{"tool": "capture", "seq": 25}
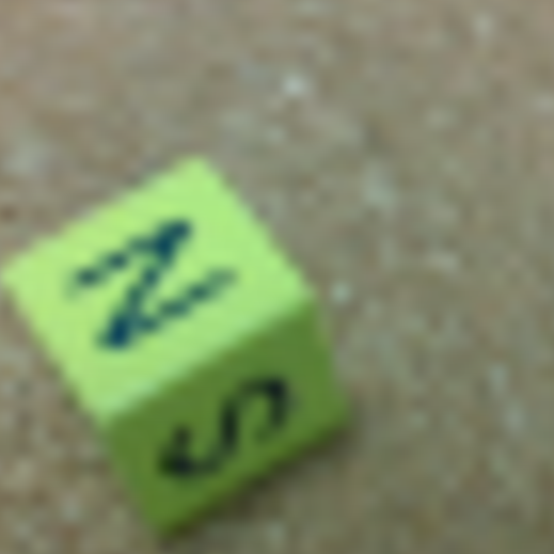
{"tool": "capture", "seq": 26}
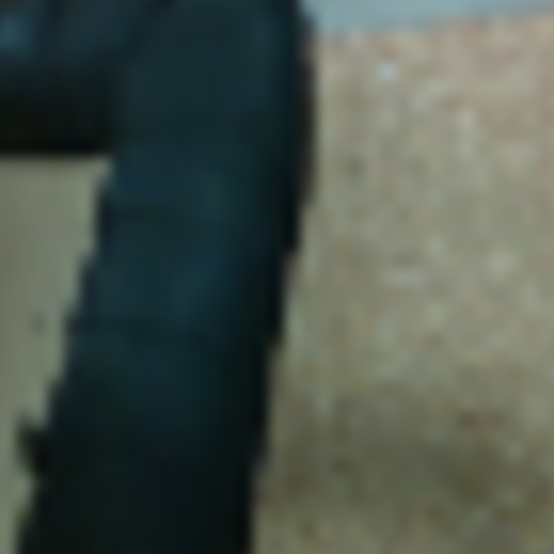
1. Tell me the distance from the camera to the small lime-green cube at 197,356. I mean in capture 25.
About 223 millimetres.
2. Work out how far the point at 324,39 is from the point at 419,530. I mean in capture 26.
About 171 millimetres.
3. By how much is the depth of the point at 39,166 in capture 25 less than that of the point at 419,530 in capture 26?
70 millimetres.
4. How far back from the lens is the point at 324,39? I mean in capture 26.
About 483 millimetres.
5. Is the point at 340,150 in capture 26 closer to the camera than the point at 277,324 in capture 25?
No.
